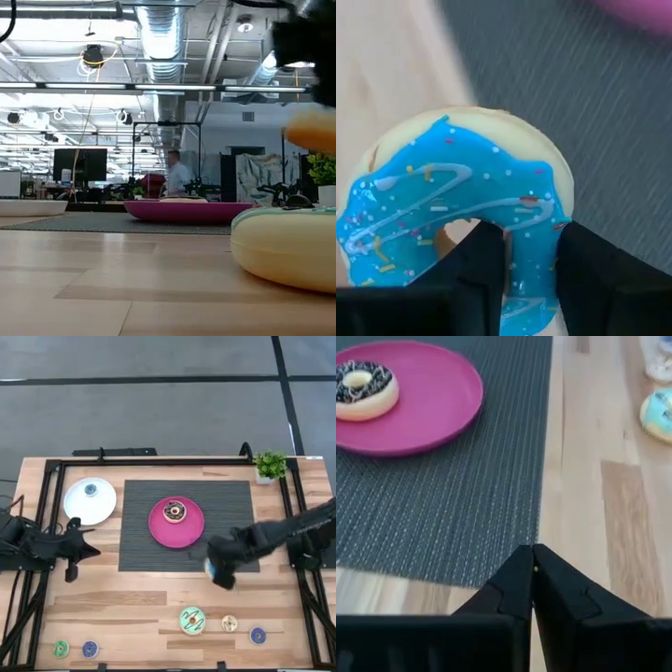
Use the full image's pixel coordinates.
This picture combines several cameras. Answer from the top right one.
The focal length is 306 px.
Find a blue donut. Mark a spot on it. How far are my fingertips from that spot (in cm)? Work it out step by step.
Where the fingertips would meet: at (526, 222), depth ≈ 10.9 cm
Blue donut: at (454, 210), depth ≈ 8.7 cm
Ahead = object depth - fingertip depth = 8.7 - 10.9 = -2.2 cm
Right of the fingertips ≈ -2.3 cm
Down from the fingertips ≈ -0.7 cm
Straight-line distance = √(ahead² + right² + down²) = √((-2.2)² + (-2.3)² + (-0.7)²) = 3.3 cm
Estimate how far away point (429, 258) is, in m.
0.095
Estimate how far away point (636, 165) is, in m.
0.193
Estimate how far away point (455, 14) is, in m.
0.196
